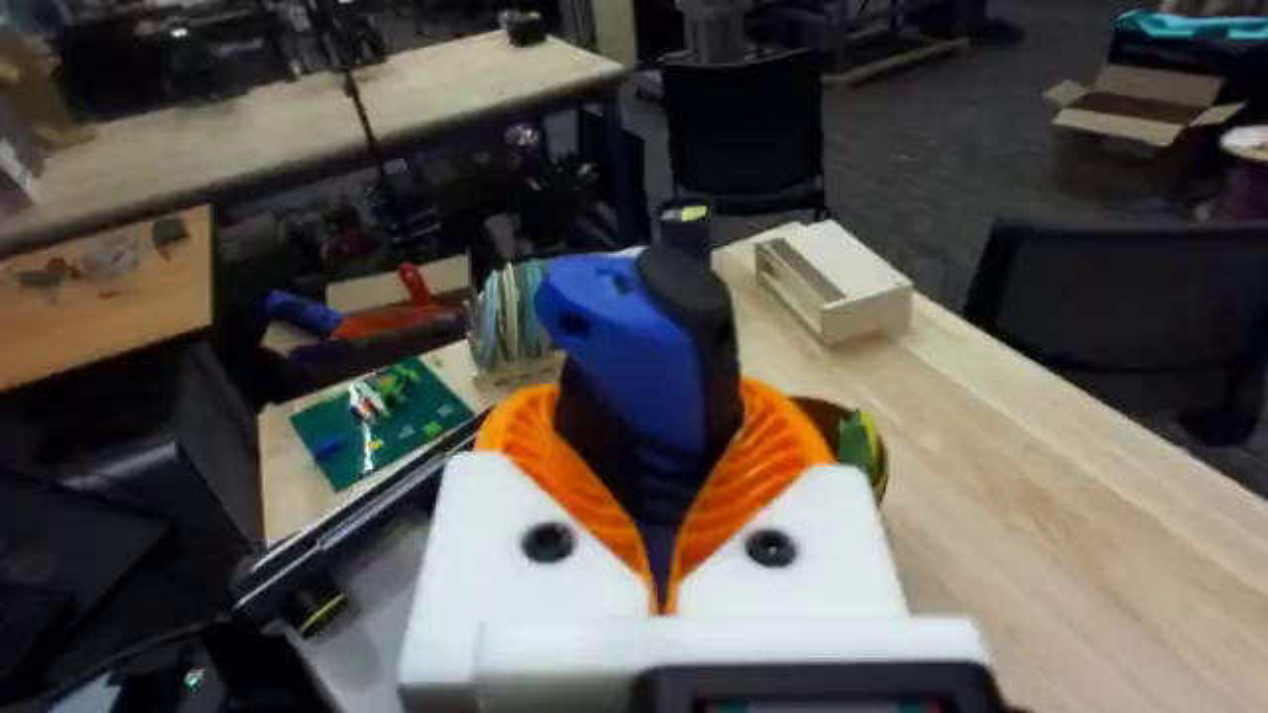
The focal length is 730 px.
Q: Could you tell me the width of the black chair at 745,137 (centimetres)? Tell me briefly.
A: I'd put it at 44.3 cm.
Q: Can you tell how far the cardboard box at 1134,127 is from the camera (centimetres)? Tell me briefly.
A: 272.2 cm, roughly.
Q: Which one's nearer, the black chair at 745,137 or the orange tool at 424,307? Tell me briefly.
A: The orange tool is in front.
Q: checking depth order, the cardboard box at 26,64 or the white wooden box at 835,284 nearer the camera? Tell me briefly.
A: Closer: the white wooden box
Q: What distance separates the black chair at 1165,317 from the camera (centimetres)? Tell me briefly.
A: Around 106.3 cm.
